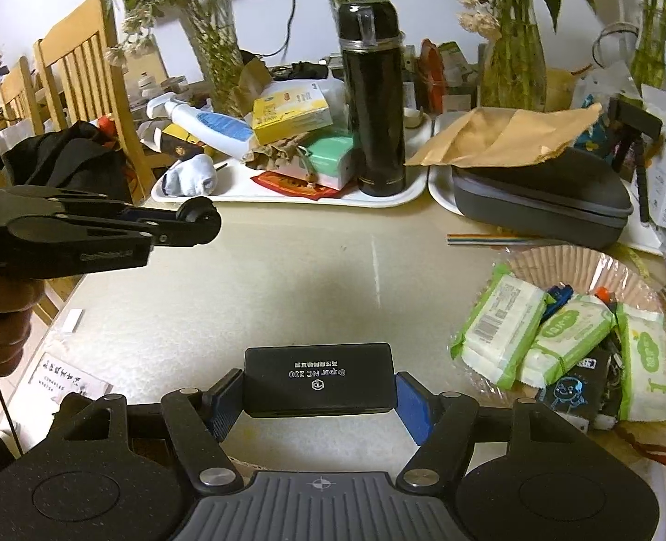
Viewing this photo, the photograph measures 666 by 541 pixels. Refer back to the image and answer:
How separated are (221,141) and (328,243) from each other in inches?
10.75

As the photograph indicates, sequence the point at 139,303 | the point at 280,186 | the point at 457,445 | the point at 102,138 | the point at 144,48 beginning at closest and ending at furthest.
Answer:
the point at 457,445
the point at 144,48
the point at 139,303
the point at 280,186
the point at 102,138

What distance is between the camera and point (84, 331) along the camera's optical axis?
0.36 meters

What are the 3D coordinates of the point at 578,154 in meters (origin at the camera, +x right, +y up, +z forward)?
(0.291, 0.142, 0.321)

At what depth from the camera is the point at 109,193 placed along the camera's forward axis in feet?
2.09

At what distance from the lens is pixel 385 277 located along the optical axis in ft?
1.14

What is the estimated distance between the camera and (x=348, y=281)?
350 mm

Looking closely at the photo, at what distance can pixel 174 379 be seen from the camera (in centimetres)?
29.8

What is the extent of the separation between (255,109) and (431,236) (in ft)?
0.96

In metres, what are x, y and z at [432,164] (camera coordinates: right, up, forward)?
(0.101, 0.109, 0.333)

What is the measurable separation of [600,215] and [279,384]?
324 millimetres

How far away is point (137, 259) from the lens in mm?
173

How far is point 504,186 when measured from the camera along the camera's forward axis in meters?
0.30

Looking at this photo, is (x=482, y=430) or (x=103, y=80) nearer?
(x=482, y=430)

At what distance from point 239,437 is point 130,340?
181 millimetres

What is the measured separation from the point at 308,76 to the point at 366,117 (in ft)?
1.58

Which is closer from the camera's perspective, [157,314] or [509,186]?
[509,186]

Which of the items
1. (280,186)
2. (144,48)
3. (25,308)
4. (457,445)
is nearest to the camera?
(457,445)

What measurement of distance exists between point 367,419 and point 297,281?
16.2cm

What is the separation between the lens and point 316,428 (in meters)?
0.25

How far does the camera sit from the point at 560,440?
0.06 meters

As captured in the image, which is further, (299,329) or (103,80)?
(103,80)

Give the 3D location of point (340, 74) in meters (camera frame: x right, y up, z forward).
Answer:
(0.022, 0.474, 0.749)
